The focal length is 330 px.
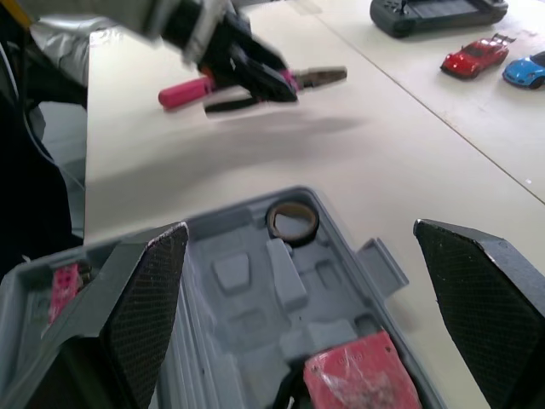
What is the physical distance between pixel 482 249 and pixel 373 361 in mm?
148

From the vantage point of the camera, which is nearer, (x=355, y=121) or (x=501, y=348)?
(x=501, y=348)

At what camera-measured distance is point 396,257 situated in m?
0.259

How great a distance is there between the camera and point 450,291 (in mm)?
84

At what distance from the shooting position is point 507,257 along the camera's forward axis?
0.224 feet

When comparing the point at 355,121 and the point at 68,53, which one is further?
the point at 68,53

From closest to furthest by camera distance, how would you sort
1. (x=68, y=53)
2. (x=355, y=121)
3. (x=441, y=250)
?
(x=441, y=250), (x=355, y=121), (x=68, y=53)

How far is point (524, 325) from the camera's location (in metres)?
0.060

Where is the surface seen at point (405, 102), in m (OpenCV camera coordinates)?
(0.162, -0.126, 0.403)

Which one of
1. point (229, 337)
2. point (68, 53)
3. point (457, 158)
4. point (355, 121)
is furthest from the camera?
point (68, 53)

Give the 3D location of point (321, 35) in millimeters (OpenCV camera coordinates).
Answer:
(80, -280, 542)

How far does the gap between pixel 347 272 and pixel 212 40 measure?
0.231 meters

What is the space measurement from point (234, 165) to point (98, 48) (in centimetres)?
40.9

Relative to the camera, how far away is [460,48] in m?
0.486

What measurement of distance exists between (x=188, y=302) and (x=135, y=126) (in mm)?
262

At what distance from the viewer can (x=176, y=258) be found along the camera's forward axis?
3.63 inches

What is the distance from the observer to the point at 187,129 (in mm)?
392

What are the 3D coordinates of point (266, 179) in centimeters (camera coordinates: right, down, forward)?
(-0.7, -2.6, 32.6)

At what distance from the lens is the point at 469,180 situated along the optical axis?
31.1cm

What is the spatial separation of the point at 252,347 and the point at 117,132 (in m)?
0.309

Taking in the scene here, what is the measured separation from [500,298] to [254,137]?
32.7cm

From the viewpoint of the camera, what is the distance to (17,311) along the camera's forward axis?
0.791ft

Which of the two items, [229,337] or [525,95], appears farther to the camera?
[525,95]
